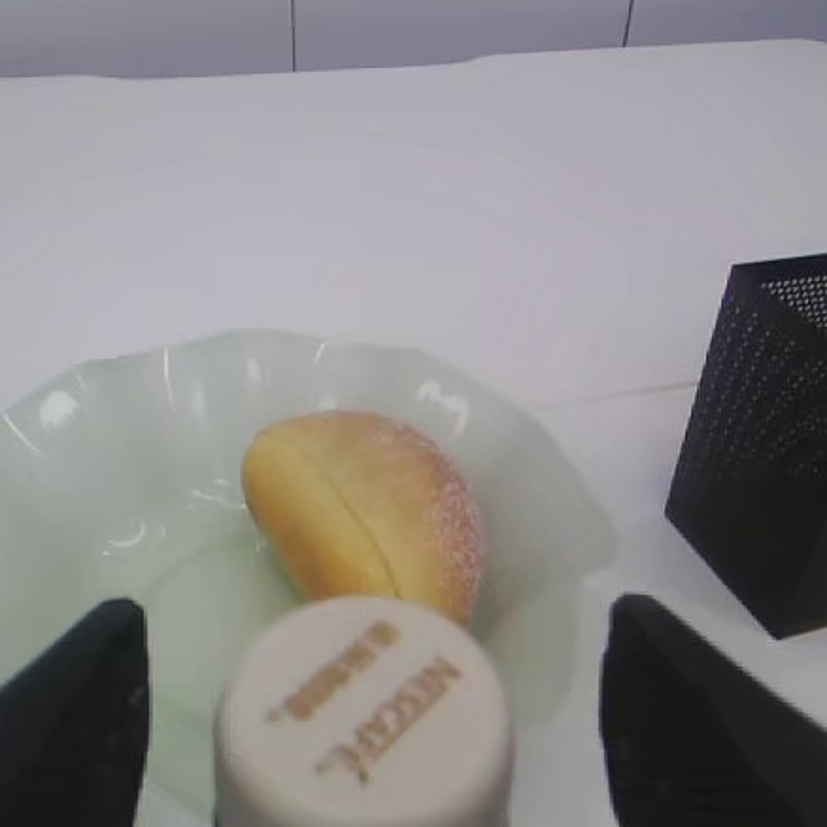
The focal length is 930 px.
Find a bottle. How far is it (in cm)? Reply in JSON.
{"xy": [365, 737], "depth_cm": 9.2}
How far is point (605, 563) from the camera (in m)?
0.278
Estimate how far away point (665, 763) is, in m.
0.099
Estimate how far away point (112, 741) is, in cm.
10.4
